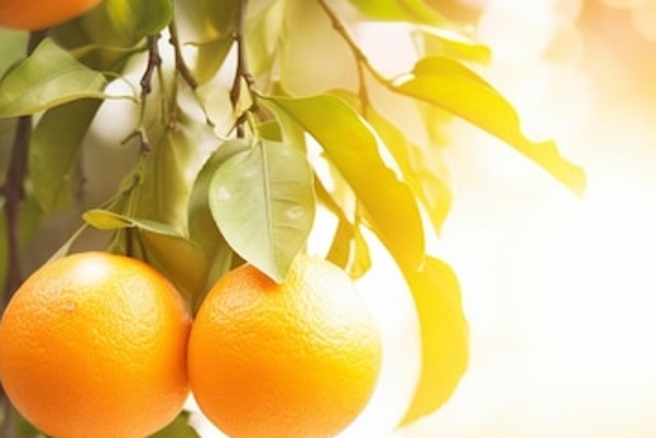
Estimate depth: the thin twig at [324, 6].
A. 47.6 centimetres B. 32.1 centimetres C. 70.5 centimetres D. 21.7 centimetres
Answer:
C. 70.5 centimetres
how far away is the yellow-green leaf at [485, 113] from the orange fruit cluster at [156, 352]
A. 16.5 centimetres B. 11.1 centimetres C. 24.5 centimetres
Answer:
A. 16.5 centimetres
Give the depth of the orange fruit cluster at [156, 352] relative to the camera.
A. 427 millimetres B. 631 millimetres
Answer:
B. 631 millimetres
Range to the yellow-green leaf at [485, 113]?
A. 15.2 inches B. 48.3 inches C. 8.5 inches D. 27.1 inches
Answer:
D. 27.1 inches
